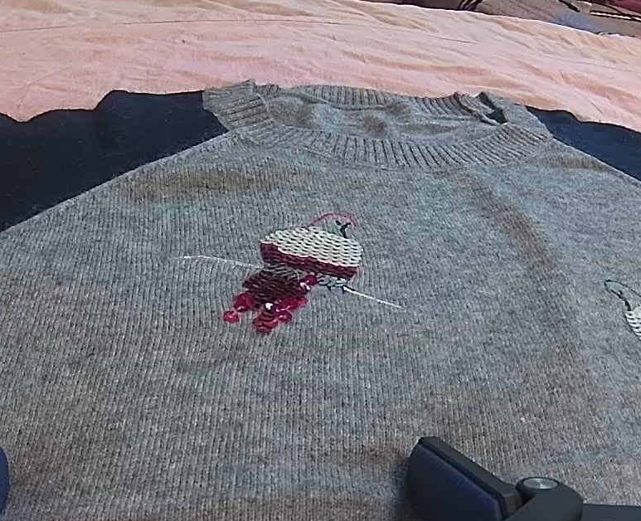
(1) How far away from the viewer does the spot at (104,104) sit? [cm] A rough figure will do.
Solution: 30cm
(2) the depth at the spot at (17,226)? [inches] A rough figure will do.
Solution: 8in
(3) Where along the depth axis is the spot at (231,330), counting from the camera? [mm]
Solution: 181mm
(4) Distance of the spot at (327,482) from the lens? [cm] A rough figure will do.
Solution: 14cm
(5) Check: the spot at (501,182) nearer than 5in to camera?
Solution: no
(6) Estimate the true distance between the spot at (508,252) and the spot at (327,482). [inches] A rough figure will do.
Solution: 5in
